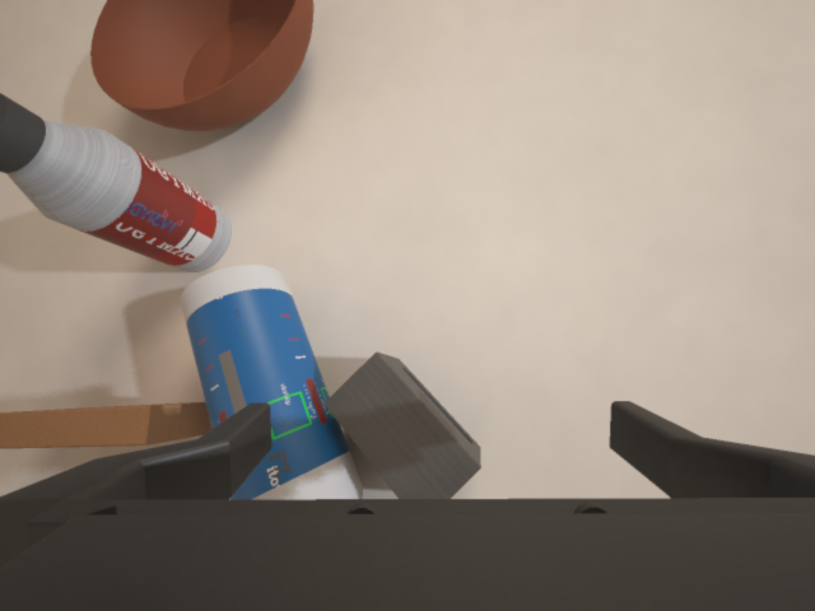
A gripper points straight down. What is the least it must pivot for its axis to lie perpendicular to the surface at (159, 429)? Approx. 90 deg.
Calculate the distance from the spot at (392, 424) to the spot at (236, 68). Approx. 0.309 meters.
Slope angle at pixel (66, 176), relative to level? Approx. 59 deg.
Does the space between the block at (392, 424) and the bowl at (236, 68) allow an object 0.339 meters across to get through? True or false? False.
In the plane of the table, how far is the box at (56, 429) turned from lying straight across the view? Approx. 3 deg.
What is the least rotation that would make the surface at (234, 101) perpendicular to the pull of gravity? Approx. 78 deg.
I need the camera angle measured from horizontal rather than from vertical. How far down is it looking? Approx. 72 deg.
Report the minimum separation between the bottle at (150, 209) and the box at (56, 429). Approx. 0.091 meters.
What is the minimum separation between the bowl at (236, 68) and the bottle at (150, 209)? Approx. 0.037 meters.
